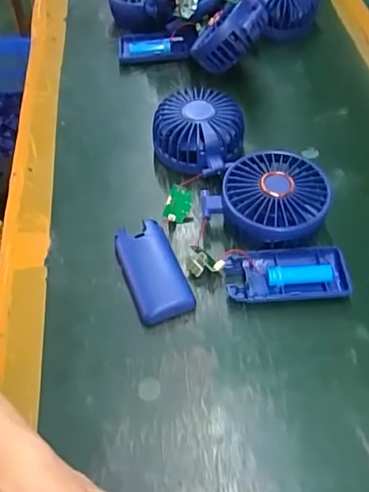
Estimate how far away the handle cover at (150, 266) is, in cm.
39.7
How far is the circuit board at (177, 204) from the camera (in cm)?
43.7
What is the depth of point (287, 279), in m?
0.383
